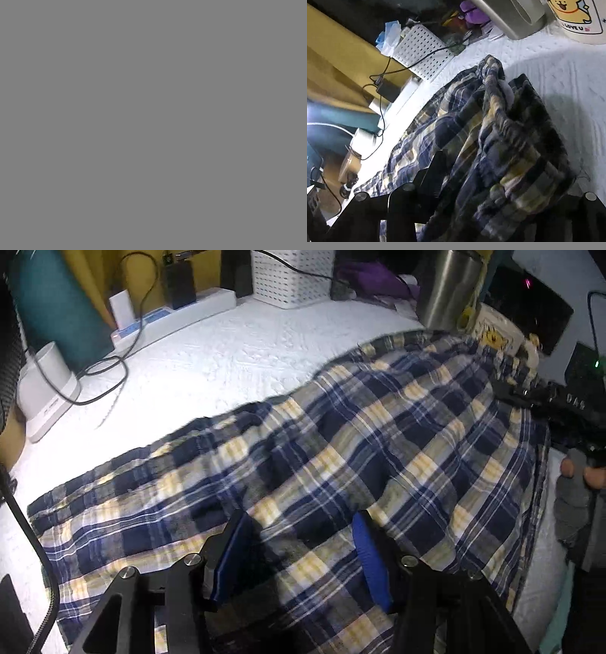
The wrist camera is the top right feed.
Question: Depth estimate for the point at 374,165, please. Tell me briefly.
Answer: About 404 millimeters.

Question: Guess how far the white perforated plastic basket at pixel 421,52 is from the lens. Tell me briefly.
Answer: Looks like 322 millimeters.

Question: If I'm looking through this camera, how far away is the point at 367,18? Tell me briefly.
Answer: The depth is 340 millimeters.

